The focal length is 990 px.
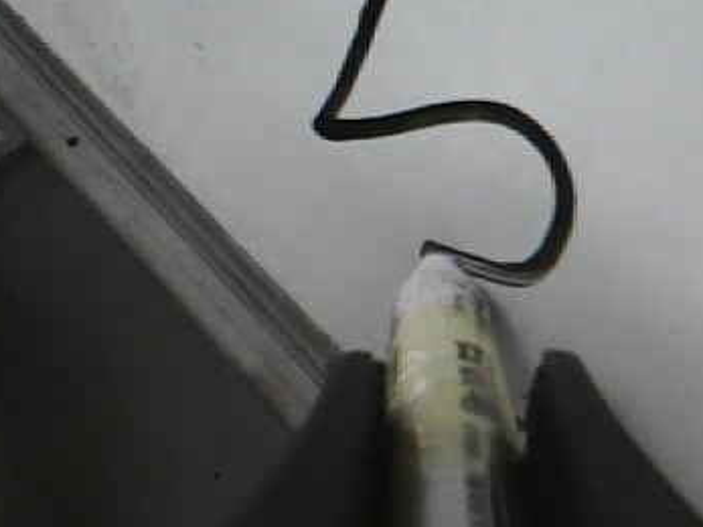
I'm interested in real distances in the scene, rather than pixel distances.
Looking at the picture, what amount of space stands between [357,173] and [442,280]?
44 millimetres

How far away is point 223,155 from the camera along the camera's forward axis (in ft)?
0.696

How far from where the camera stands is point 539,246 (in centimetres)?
17.1

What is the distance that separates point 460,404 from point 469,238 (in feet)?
0.210

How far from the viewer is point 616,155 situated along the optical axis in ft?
0.521

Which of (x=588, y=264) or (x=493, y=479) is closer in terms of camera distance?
(x=493, y=479)

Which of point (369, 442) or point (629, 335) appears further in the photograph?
point (629, 335)

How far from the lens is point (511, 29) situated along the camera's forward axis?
0.167m

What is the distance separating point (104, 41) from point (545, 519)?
0.561 feet

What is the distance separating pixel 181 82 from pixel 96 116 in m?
0.028

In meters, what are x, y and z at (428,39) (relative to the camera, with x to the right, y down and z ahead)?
(0.014, -0.041, 0.177)

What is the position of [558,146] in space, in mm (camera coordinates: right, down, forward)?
(35, -20, 165)

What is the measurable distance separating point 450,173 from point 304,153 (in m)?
0.034

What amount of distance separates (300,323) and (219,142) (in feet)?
0.138

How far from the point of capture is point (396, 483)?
0.099 meters

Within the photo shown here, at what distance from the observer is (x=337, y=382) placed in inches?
4.26

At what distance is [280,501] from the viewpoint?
0.086 metres

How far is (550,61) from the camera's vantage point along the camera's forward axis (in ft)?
0.535

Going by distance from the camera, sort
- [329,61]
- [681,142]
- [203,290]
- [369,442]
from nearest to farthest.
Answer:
[369,442], [681,142], [329,61], [203,290]

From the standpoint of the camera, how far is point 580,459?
90 millimetres

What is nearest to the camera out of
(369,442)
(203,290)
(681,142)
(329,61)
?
(369,442)

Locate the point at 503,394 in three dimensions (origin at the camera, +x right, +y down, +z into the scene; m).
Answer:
(0.020, 0.017, 0.128)

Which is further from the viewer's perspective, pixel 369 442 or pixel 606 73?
pixel 606 73
